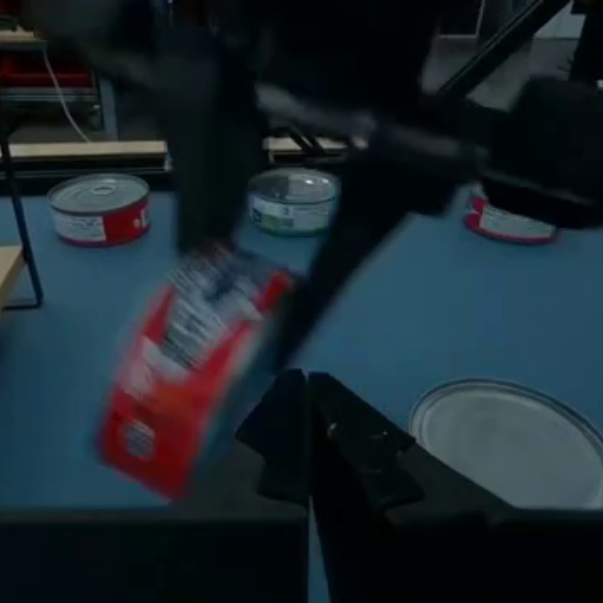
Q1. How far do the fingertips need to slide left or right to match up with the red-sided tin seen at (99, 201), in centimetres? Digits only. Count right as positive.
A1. -14.8

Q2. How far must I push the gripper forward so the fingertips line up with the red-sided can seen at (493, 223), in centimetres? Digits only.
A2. 36.5

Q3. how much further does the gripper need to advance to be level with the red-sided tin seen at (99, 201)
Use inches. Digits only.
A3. 13.9

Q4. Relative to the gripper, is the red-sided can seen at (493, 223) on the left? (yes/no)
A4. no

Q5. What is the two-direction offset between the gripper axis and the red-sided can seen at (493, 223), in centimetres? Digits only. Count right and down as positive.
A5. 18.5, 3.6

